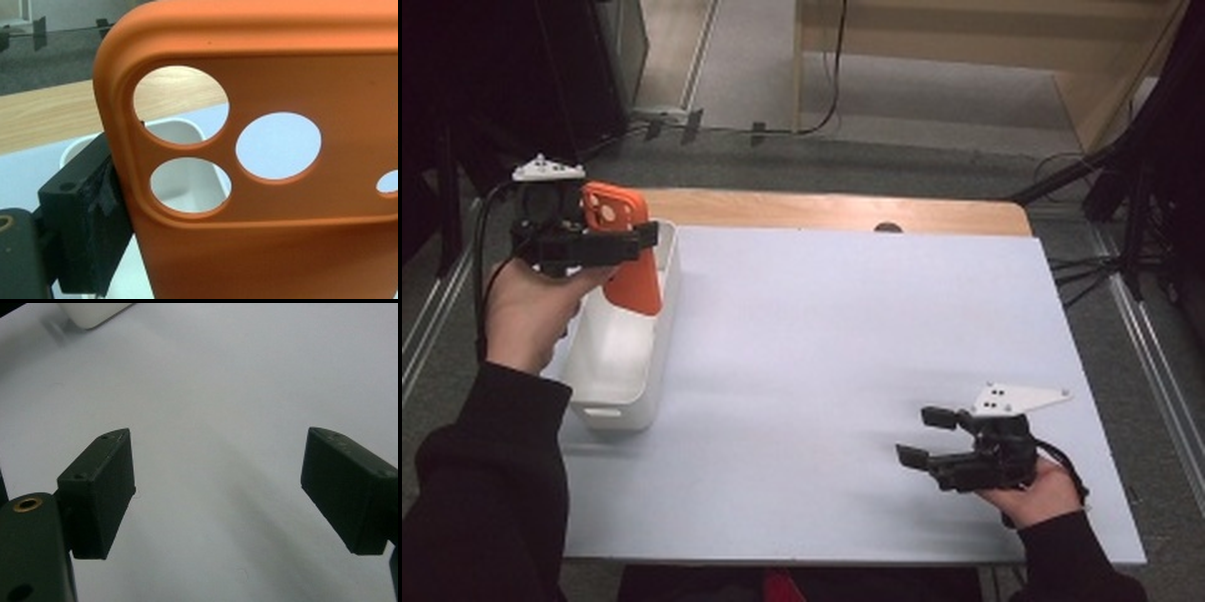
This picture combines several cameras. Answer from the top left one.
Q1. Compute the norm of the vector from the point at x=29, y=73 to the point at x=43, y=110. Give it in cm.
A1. 114.3 centimetres.

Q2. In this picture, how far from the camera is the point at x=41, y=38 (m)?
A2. 1.544 metres.

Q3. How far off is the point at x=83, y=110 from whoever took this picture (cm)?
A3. 41.4 centimetres.

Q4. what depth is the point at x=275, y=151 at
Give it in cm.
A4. 36.3 centimetres.

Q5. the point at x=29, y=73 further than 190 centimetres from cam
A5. No.

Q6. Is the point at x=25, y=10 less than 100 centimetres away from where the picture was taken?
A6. No.

